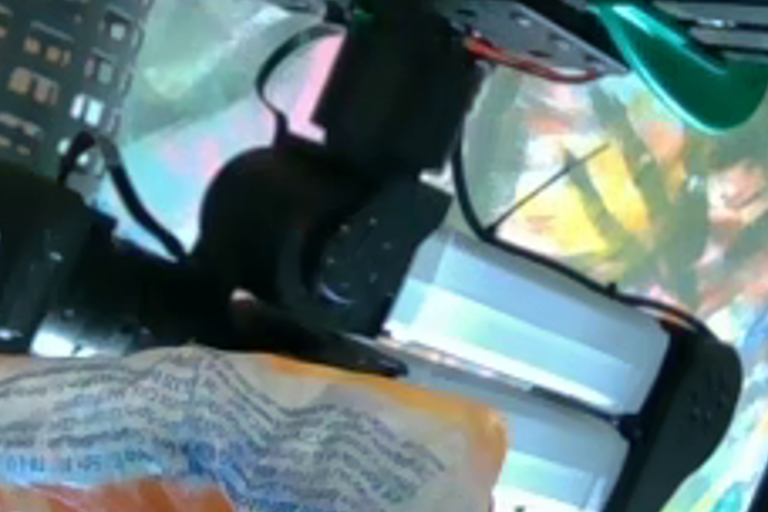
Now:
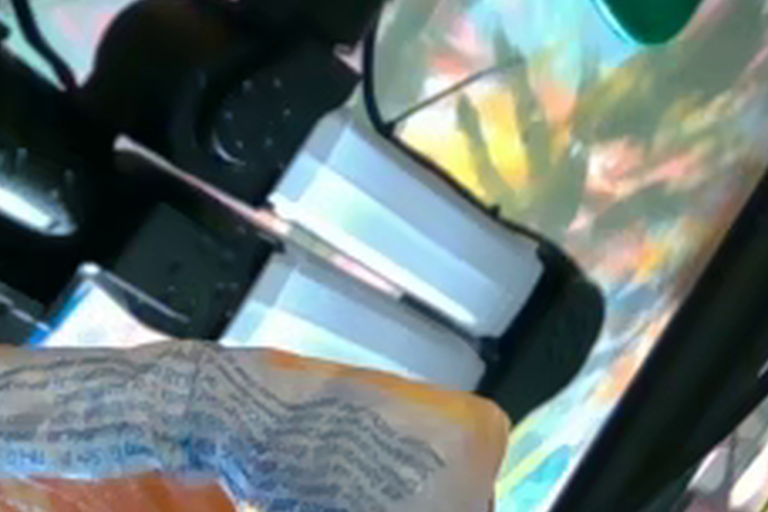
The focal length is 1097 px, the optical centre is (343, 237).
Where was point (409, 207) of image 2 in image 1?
[522, 305]
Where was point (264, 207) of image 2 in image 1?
[381, 335]
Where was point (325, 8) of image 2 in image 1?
[405, 140]
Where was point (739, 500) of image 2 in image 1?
out of view
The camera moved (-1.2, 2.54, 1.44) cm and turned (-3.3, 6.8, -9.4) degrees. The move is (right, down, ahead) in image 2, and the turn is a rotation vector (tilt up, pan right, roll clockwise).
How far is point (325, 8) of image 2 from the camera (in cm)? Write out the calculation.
In image 1: (405, 140)
Lens distortion: small
With the camera's turn undone = (405, 140) rotated by (3.3, -6.8, 9.4) degrees = (296, 77)
Parallax in y = 77 - 8 = 69 px
Pixels from centre = 77 - 237 = -160 px
Depth = (focal length × move down - pixels from centre × move ahead) / parallax = (1097 × 2.54 - (-160) × 1.44) / 69 = (2786.38 - (-230.4)) / 69 = 3016.78 / 69 = 43.7 cm
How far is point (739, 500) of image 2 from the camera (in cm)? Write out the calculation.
In image 1: out of view, so can't triangulate
Estimated depth ≈ 158.8 cm
